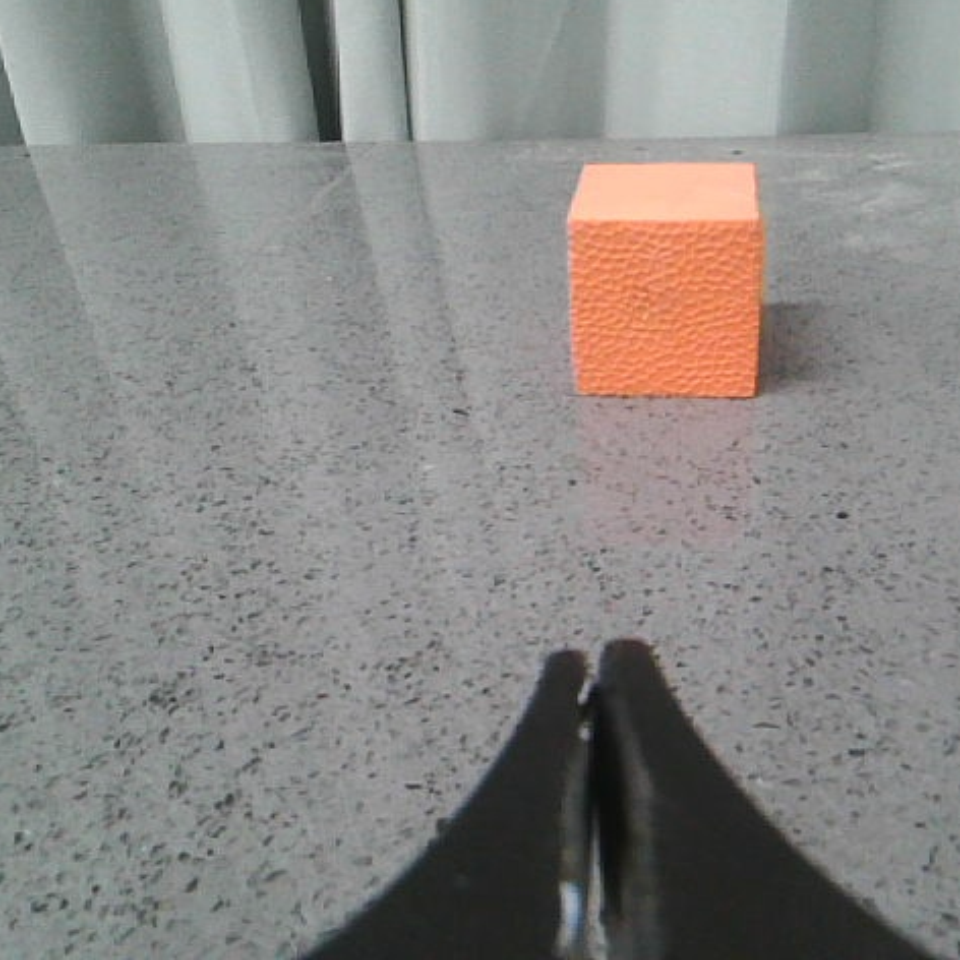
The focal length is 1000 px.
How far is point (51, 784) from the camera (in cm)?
19.5
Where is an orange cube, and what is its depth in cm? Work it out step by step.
Pixel: (666, 236)
Edge pixels: (572, 279), (761, 279)
Apparent size = 761 − 572 = 189 px
Real size ≈ 5.7 cm
Distance = focal length × real size ÷ apparent size = 1000 × 5.7 ÷ 189 = 30.2 cm
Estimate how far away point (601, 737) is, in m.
0.091
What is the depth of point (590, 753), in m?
0.089
